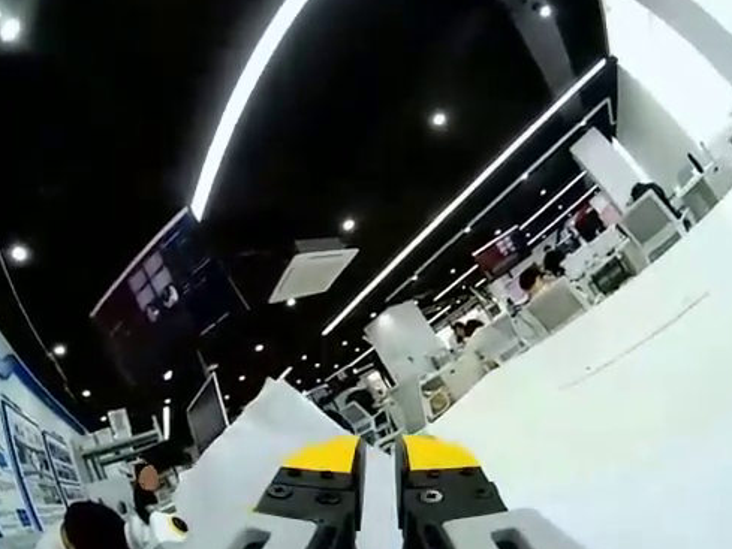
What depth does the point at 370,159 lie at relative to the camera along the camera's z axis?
313.8 centimetres

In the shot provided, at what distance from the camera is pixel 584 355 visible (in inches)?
18.78

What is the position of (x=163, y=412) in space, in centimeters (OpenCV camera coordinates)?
(-335.0, 217.6, 403.2)

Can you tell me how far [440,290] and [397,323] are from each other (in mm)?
985

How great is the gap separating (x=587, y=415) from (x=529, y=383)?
330 millimetres

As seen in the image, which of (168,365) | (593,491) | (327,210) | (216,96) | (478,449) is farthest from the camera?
(327,210)

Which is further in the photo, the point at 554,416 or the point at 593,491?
the point at 554,416

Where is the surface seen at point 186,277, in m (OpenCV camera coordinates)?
(-0.503, 0.001, 0.782)

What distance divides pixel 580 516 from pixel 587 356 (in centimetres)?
41.9

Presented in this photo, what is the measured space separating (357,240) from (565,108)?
12.233ft

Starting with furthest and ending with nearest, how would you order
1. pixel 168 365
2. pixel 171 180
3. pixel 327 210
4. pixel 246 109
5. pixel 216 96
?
pixel 327 210, pixel 171 180, pixel 216 96, pixel 246 109, pixel 168 365

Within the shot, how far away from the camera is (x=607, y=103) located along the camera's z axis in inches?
142.12

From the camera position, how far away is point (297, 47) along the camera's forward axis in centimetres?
179.3

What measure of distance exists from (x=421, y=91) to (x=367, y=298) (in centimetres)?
348.4

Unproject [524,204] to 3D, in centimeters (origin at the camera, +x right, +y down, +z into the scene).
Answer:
(297.9, -137.8, 534.8)

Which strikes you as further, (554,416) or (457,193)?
(457,193)

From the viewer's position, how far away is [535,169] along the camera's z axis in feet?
15.55

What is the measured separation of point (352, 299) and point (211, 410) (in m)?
4.47

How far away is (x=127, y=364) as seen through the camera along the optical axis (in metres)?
0.80

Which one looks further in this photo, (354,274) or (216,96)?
(354,274)

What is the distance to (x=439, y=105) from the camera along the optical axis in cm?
284.0

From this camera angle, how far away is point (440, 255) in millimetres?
5506

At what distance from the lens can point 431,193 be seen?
13.531 ft
